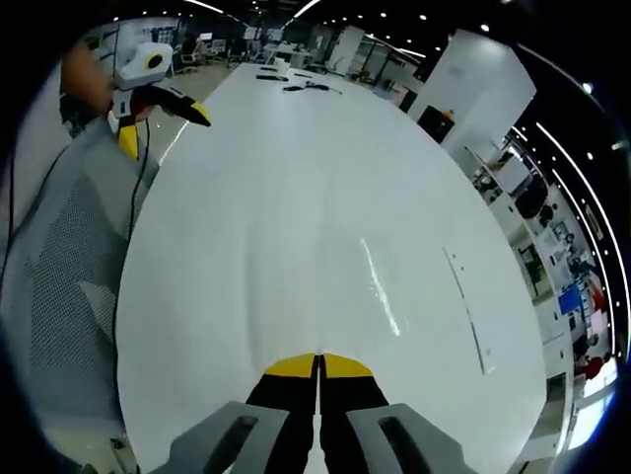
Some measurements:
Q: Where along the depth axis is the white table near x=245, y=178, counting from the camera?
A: 32.4 cm
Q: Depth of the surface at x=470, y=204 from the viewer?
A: 62.2 cm
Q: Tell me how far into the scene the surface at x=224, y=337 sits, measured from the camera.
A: 19.7 cm
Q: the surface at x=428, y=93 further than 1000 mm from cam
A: yes
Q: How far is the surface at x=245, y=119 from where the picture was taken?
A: 43.9 cm
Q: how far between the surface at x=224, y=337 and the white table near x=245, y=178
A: 25.5 cm
